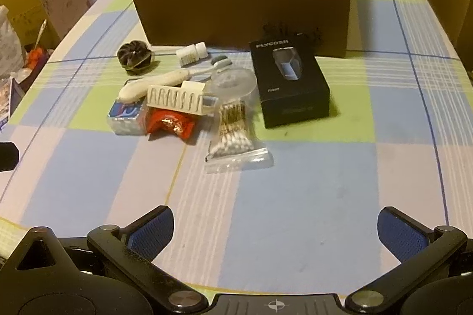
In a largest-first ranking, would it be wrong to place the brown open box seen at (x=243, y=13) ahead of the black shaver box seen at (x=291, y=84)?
No.
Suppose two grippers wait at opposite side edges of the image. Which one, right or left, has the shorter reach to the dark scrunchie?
Left.
